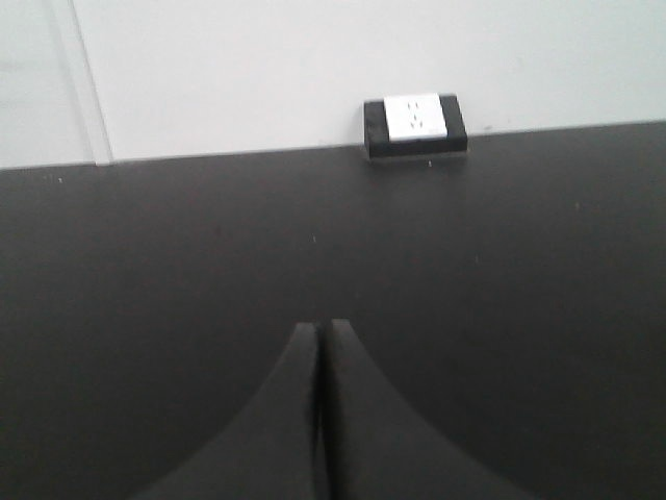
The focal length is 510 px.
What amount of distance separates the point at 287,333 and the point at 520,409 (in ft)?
0.561

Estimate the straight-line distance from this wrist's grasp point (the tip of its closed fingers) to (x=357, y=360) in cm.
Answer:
2.5

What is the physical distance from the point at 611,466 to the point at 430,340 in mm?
134

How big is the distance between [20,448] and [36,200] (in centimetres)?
47.8

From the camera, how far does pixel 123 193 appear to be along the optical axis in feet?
2.307

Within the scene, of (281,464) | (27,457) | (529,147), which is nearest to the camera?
(281,464)

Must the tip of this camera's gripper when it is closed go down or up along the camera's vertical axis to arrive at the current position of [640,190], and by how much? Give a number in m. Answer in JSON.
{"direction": "up", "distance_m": 0.071}

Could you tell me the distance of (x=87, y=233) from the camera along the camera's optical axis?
1.947ft

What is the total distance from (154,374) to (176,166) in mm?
490

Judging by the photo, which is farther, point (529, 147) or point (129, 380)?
point (529, 147)

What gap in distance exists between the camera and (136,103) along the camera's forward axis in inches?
32.14

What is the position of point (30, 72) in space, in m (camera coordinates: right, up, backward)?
(-0.458, 0.238, -0.791)

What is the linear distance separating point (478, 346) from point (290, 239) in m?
0.240

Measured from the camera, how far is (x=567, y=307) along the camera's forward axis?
1.303 ft

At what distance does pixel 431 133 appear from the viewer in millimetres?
762

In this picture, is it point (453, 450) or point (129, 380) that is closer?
point (453, 450)

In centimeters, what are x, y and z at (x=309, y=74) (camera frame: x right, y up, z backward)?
(-2.5, 23.9, -80.5)

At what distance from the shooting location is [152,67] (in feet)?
2.598

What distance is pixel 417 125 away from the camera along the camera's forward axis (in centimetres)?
77.3

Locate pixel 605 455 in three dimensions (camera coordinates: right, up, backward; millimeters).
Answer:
(150, -124, -276)

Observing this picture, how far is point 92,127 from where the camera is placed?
0.824m

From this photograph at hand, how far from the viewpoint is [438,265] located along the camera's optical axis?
18.46 inches

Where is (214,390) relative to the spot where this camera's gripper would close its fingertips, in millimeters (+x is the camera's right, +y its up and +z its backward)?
(-75, -81, -224)

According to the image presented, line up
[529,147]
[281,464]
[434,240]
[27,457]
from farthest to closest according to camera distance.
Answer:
[529,147]
[434,240]
[27,457]
[281,464]

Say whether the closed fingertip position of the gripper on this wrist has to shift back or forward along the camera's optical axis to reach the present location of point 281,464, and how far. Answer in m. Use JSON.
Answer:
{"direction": "back", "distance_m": 0.057}

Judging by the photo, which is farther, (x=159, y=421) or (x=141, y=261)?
(x=141, y=261)

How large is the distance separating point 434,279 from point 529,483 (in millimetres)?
202
